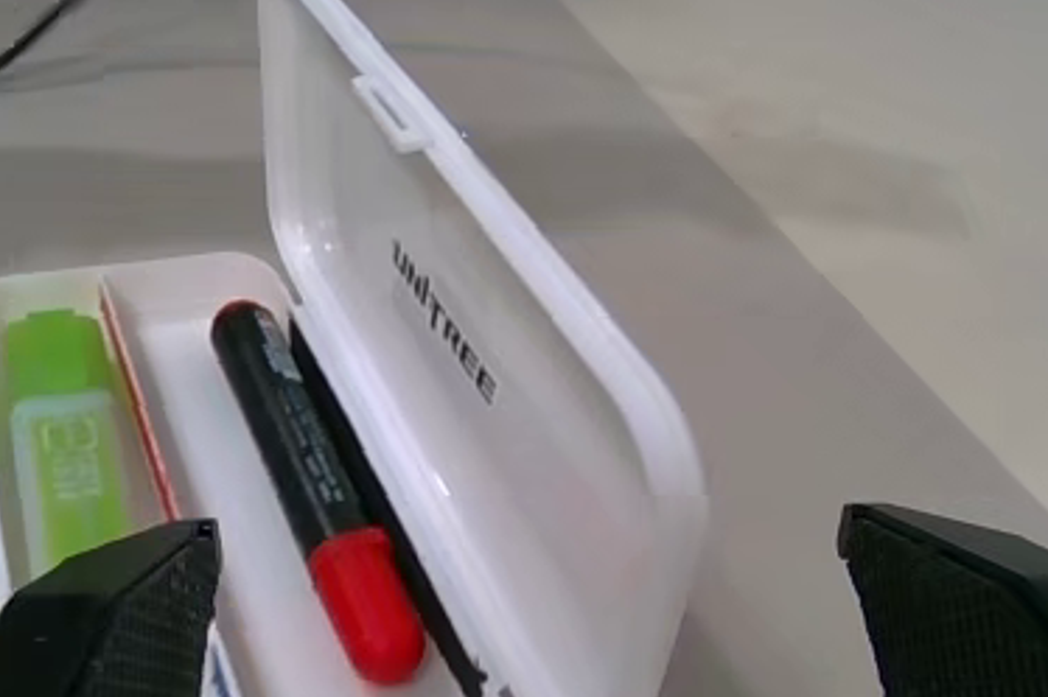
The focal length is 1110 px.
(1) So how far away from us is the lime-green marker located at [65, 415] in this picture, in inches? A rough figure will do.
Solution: Around 10 inches
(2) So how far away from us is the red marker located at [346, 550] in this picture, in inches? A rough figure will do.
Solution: Around 9 inches
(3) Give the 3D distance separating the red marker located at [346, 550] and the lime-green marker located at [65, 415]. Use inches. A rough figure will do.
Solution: Around 3 inches
